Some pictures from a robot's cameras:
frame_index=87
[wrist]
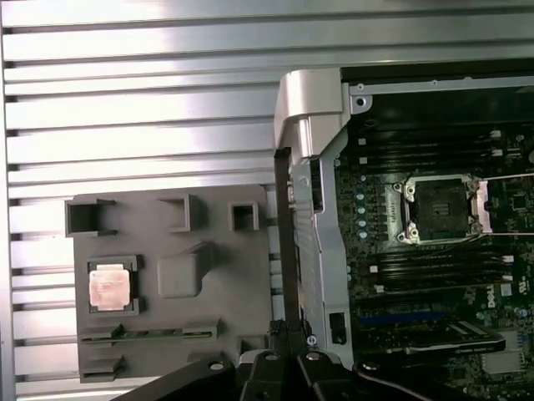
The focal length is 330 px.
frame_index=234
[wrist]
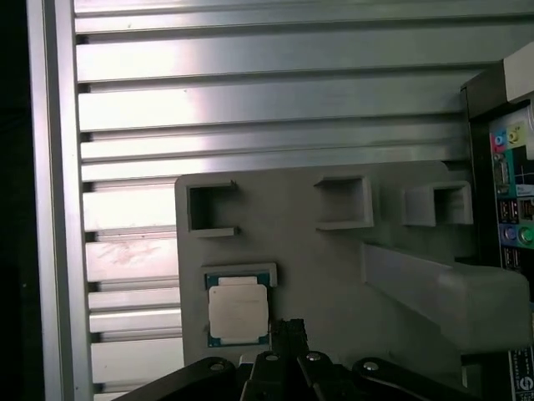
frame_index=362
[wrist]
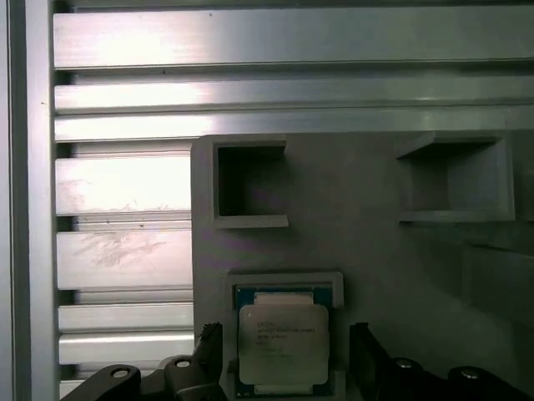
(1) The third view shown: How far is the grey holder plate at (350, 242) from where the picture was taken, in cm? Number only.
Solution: 17.3
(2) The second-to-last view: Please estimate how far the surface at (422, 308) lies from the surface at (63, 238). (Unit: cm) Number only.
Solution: 25.9
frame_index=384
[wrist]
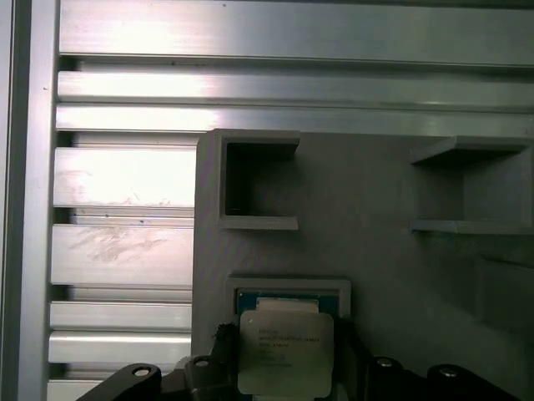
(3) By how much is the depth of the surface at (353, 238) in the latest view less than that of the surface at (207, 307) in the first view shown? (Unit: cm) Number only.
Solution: 20.5
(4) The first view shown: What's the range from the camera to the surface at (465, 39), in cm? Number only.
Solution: 39.3
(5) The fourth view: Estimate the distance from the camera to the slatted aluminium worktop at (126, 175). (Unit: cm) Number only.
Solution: 17.1
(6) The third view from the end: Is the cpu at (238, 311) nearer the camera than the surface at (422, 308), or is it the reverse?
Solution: surface at (422, 308)
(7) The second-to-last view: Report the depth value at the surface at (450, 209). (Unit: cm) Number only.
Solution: 17.1
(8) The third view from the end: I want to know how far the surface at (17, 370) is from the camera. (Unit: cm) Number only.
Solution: 105.8
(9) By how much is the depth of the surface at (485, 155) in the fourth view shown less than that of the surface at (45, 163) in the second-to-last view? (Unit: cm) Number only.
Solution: 4.0
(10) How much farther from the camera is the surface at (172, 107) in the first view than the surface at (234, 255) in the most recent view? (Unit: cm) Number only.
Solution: 21.8
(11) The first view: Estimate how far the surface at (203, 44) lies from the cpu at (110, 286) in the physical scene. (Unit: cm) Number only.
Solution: 29.3
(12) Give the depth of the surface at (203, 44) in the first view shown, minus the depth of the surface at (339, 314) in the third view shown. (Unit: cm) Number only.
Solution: 21.4
